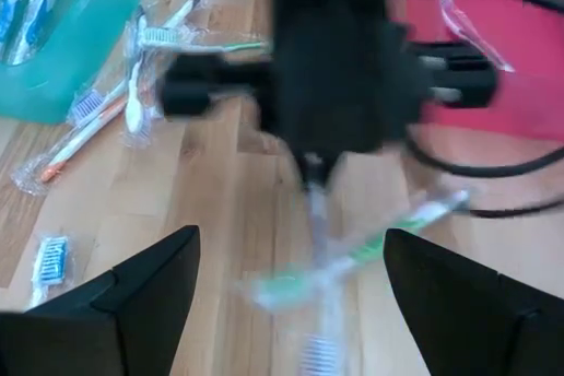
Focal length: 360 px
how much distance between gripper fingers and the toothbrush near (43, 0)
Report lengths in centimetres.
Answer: about 37.3 cm
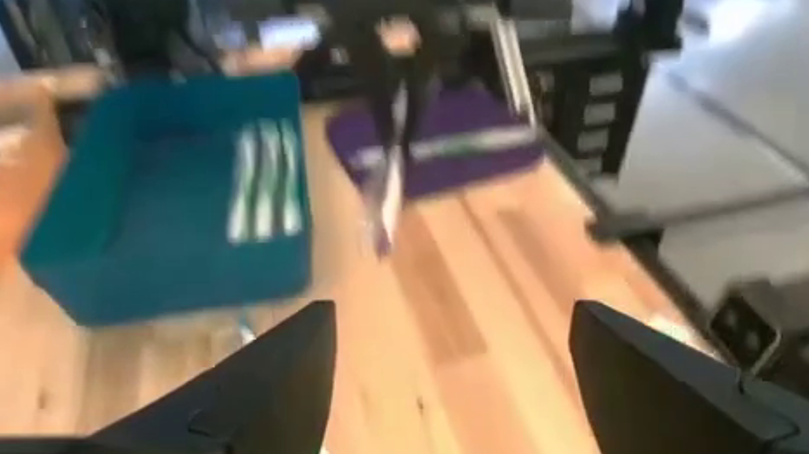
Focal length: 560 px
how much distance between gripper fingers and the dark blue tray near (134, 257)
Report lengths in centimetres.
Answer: about 30.1 cm
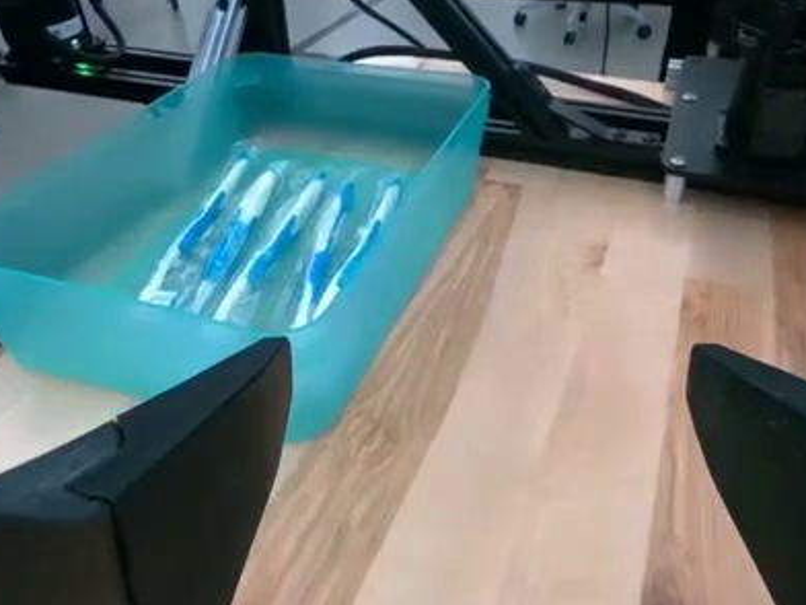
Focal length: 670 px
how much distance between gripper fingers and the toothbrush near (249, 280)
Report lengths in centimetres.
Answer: about 25.6 cm
